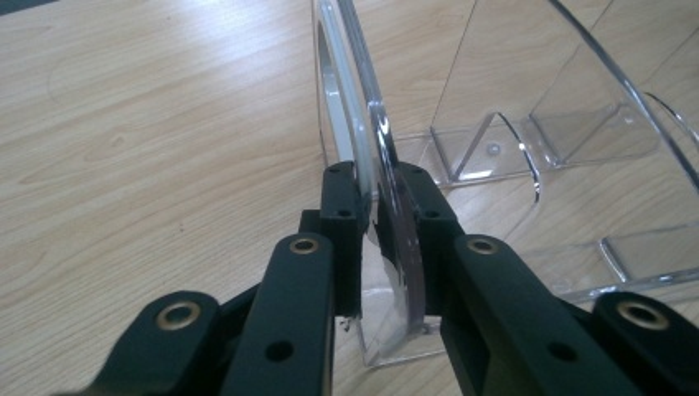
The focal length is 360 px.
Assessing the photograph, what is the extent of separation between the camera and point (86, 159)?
243 mm

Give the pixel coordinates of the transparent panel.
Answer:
[388, 190]

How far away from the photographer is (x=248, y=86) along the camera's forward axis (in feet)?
0.92

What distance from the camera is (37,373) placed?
0.18 meters

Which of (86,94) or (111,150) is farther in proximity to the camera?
(86,94)

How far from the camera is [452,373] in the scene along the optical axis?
180 millimetres

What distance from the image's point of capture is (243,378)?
0.05 metres

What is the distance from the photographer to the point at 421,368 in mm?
182

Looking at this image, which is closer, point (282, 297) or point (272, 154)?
point (282, 297)

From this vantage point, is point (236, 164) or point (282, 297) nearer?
point (282, 297)

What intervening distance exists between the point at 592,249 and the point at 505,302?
7.80 inches

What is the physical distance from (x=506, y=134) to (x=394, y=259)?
0.687 feet

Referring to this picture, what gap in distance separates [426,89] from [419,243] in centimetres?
22.6

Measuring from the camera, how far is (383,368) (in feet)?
0.59

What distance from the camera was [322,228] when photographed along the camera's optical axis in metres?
0.08

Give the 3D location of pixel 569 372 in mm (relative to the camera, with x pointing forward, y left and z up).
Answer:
(48, -30, -23)

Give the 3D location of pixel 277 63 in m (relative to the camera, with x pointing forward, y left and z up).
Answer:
(0.295, 0.059, 0.111)

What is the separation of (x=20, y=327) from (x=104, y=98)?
168 mm
